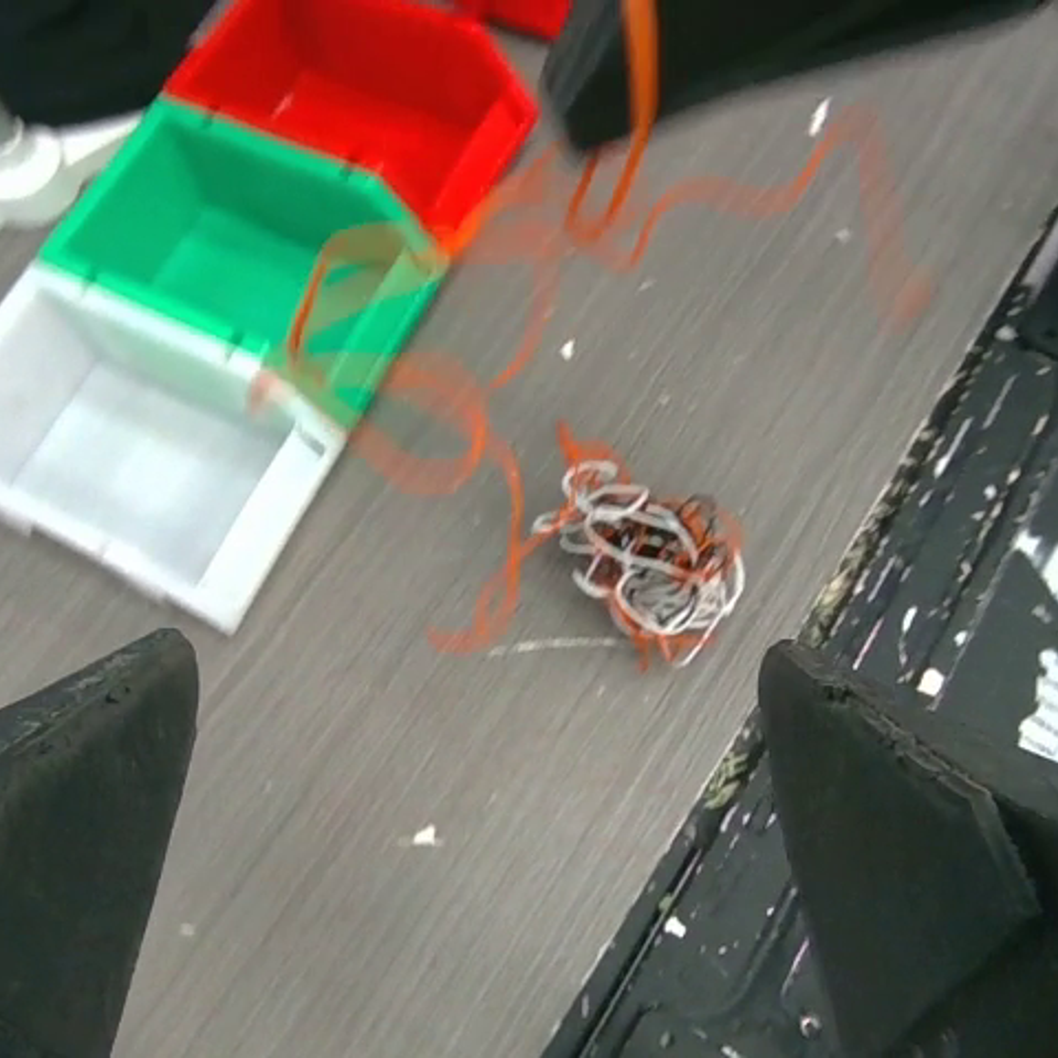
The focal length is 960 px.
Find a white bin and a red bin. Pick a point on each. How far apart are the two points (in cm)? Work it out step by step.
White bin: pixel (82, 428), depth ~ 54.5 cm
Red bin: pixel (375, 82), depth ~ 60.4 cm
Gap across the image ~ 27.8 cm
Depth gap = 60.4 - 54.5 = 5.9 cm
Straight-line distance = sqrt(gap across the image**2 + depth gap**2) = sqrt(27.8**2 + 5.9**2) = 28.4 cm
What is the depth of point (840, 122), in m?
0.603
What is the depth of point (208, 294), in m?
0.573
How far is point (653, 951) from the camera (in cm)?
44.5
